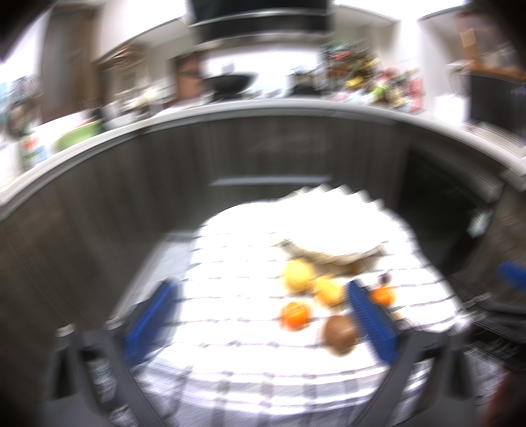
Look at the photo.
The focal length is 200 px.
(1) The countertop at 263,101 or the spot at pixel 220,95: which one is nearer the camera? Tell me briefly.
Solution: That would be the countertop at 263,101.
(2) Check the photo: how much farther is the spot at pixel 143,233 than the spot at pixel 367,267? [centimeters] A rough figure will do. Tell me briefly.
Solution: by 60 cm
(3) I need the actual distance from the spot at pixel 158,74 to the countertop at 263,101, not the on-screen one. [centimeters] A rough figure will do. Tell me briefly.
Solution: About 110 cm apart.
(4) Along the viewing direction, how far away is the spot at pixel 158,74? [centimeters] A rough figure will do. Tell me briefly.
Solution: Estimated at 111 cm.
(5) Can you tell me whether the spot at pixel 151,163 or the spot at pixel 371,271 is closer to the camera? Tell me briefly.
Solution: The spot at pixel 371,271 is closer to the camera.
